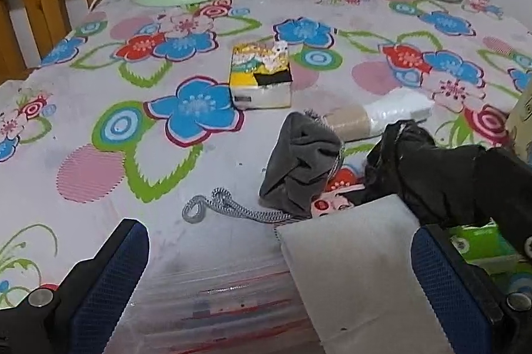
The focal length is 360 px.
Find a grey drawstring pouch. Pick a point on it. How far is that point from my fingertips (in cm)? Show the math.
Where the fingertips would meet: at (278, 218), depth ≈ 13.1 cm
Grey drawstring pouch: at (305, 155), depth ≈ 18.9 cm
Ahead = object depth - fingertip depth = 18.9 - 13.1 = 5.8 cm
Right of the fingertips ≈ 1.4 cm
Down from the fingertips ≈ -1.9 cm
Distance = √(ahead² + right² + down²) = √(5.8² + 1.4² + (-1.9)²) = 6.3 cm
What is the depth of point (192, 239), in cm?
19.8
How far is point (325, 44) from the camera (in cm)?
39.1
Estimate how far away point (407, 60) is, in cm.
36.9
